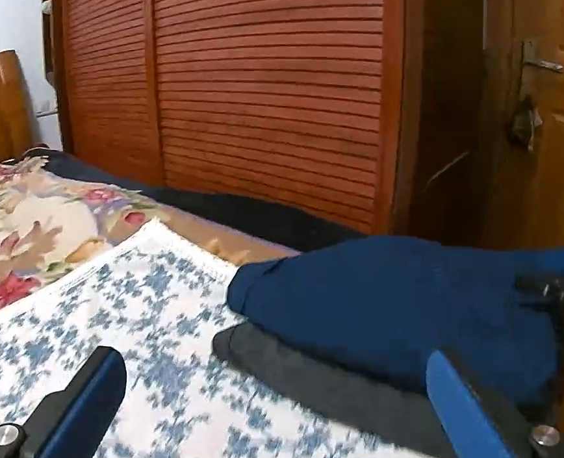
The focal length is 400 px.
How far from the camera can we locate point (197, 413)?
0.399 metres

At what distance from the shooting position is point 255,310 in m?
0.417

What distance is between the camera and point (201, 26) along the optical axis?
816mm

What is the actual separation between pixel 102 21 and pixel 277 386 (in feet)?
3.905

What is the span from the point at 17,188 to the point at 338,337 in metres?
1.141

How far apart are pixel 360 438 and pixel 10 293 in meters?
0.613

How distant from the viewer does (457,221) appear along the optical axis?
102.1 cm

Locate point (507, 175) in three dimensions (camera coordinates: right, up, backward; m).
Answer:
(0.647, 0.159, -1.020)

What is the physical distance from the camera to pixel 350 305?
392 millimetres

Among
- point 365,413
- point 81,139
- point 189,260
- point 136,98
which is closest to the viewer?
point 365,413

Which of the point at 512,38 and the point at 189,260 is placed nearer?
the point at 189,260

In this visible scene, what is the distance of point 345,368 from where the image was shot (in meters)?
0.368

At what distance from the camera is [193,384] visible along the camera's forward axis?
435 mm

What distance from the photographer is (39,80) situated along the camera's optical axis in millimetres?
1563

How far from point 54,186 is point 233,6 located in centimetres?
65.9

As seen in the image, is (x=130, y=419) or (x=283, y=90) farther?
(x=283, y=90)

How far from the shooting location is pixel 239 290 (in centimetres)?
43.9

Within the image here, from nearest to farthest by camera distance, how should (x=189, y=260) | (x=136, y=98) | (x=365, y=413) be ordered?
(x=365, y=413) < (x=189, y=260) < (x=136, y=98)

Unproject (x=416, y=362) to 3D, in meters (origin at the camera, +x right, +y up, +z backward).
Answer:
(0.121, -0.119, -0.335)

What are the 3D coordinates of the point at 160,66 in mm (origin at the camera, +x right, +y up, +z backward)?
(-313, 423, -950)

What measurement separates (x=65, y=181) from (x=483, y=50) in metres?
1.218

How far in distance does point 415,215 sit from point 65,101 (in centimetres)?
136.5

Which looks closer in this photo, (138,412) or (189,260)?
(138,412)
